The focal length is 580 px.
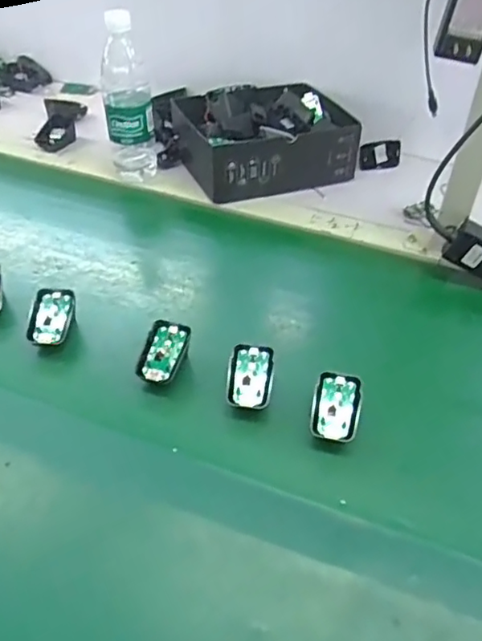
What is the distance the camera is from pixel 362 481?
21.37 inches

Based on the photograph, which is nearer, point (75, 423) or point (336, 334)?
point (75, 423)

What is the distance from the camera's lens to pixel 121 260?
30.03 inches

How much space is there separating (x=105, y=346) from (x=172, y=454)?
16.7 cm

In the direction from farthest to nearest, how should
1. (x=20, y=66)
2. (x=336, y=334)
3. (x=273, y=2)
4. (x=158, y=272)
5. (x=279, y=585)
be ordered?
(x=20, y=66), (x=273, y=2), (x=158, y=272), (x=336, y=334), (x=279, y=585)

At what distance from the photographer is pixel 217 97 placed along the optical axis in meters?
0.887

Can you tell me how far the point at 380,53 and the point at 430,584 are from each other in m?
0.778

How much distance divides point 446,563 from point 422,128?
0.660 meters

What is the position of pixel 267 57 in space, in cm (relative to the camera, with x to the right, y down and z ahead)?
(5.0, -48.6, 108.6)

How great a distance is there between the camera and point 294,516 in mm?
490

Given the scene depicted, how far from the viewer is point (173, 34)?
3.723ft

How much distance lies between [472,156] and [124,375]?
1.514 feet

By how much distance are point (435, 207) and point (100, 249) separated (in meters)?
0.438

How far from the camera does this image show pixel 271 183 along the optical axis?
0.868 meters

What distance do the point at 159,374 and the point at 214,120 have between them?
17.82 inches

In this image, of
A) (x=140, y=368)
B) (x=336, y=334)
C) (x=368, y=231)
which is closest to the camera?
(x=140, y=368)

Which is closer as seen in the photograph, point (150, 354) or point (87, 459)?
point (87, 459)

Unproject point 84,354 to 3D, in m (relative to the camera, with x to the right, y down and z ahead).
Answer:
(-0.173, 0.039, 0.651)

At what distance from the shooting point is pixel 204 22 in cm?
110.4

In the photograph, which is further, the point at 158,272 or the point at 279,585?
the point at 158,272

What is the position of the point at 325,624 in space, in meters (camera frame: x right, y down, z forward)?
(0.065, 0.232, 0.436)

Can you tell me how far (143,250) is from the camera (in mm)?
799

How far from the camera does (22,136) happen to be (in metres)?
0.999
